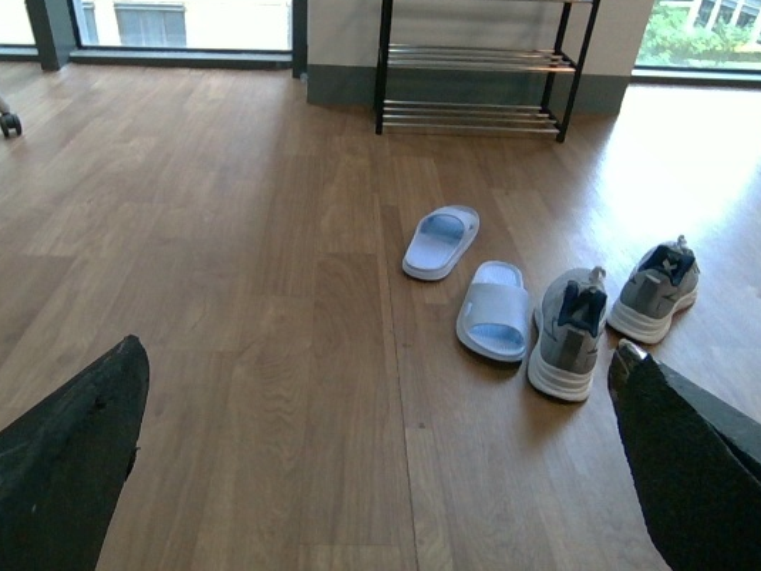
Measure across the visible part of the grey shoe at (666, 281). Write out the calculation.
Actual size ≈ 15.3 cm
Endpoints: (622, 332), (692, 252)
Apparent size = √((692 − 622)² + (332 − 252)²) = 106 px
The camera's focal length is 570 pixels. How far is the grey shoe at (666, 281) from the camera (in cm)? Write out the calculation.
Distance from the camera = focal length × actual size ÷ apparent size = 570 × 15.3 ÷ 106 = 82.3 cm
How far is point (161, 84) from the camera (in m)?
1.813
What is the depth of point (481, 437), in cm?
68.8
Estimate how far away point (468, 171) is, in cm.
129.9
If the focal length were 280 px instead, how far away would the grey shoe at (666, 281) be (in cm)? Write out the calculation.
Distance from the camera = focal length × actual size ÷ apparent size = 280 × 15.3 ÷ 106 = 40.4 cm
